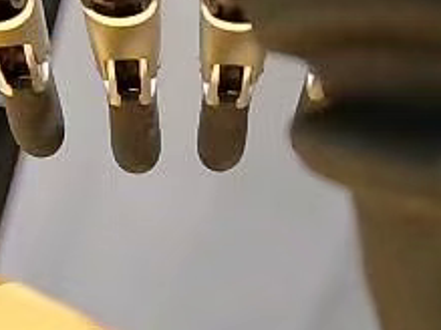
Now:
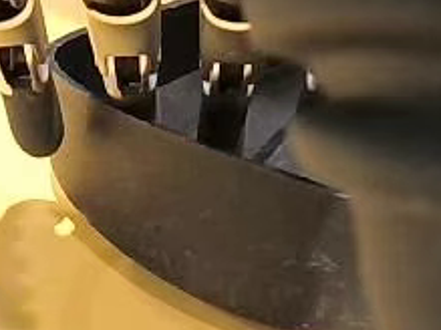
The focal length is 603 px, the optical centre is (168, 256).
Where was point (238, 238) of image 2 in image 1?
out of view
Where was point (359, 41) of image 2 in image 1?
on the gripper
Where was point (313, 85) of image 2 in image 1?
on the gripper
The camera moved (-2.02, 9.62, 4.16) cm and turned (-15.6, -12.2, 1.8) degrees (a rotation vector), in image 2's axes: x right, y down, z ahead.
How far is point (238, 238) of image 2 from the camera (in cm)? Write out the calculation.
Match in image 1: out of view, so can't triangulate
Estimated depth ≈ 13.8 cm
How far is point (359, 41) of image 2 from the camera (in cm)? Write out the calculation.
Match in image 1: it moves with the camera, so can't triangulate
Estimated depth ≈ 5.2 cm
